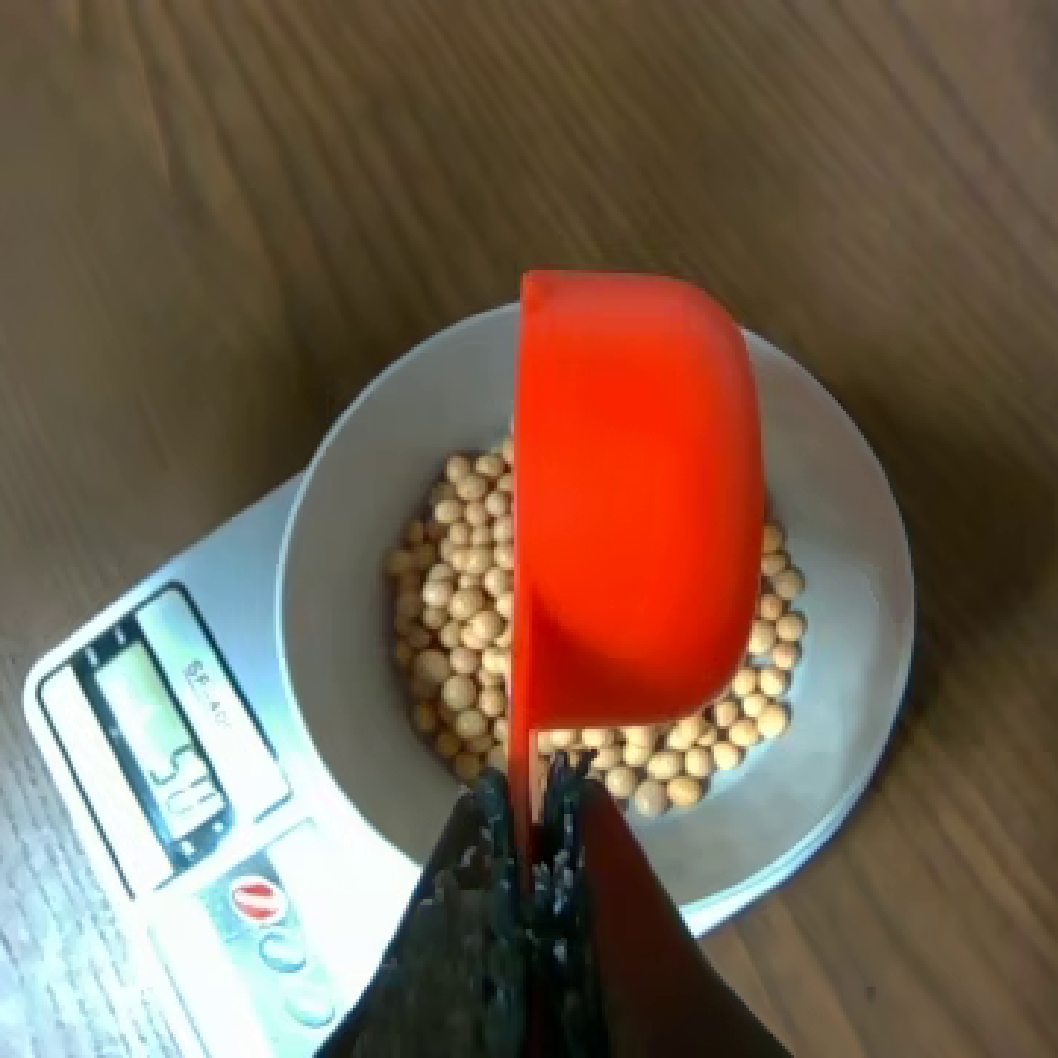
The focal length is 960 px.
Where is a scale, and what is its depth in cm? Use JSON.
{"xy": [257, 883], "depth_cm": 24.2}
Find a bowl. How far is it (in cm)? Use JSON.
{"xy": [727, 847], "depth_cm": 18.0}
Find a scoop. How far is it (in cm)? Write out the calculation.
Location: (636, 398)
Edges: (634, 723), (642, 277)
Apparent span = sqrt((642 - 634)**2 + (723 - 277)**2) = 446 px
True span ~ 4.8 cm
Depth = focal length * true span / apparent span = 960 * 4.8 / 446 = 10.3 cm
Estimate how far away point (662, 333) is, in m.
0.100
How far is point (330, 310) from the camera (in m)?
0.295
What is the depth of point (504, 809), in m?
0.090
